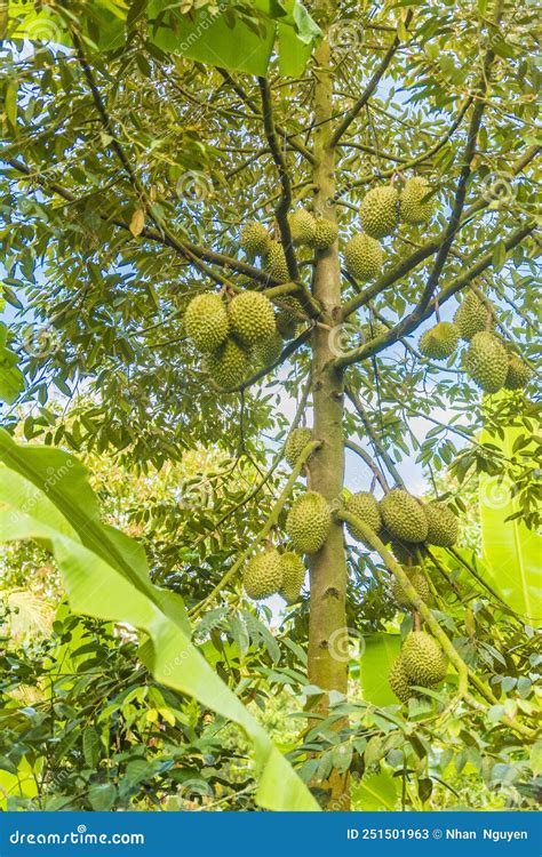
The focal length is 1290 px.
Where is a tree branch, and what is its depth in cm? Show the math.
Location: (283, 181)
Edge pixels: (264, 78), (294, 279)
Span in the image = √((294 − 264)² + (279 − 78)²) = 203 px
Physical span ≈ 77.7 cm
Depth = focal length × physical span / span in the image = 1290 × 77.7 / 203 = 493.8 cm
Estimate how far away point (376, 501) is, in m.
5.300
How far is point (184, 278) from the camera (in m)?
6.294
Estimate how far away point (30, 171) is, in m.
4.528
